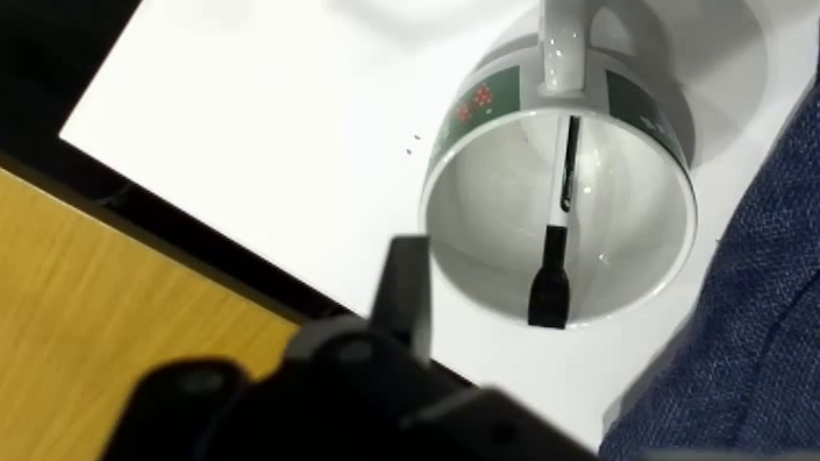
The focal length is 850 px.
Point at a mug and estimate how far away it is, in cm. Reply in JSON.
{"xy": [561, 82], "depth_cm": 34.7}
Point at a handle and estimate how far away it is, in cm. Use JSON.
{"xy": [565, 26], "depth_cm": 34.8}
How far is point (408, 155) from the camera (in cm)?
45.5
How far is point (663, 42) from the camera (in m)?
0.42
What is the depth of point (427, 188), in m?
0.34
